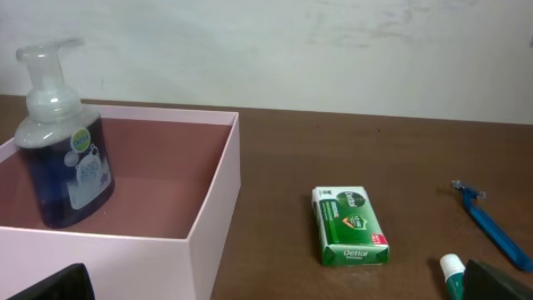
Prompt: If the blue soap bottle @ (x=59, y=134) were nudged slightly to the left from the camera's view, would the blue soap bottle @ (x=59, y=134) and the green soap pack end up further apart or closer together?
Response: further apart

Prompt: Turn the picture upside down. Is the blue soap bottle @ (x=59, y=134) now to the left or right of the green soap pack?
Response: right

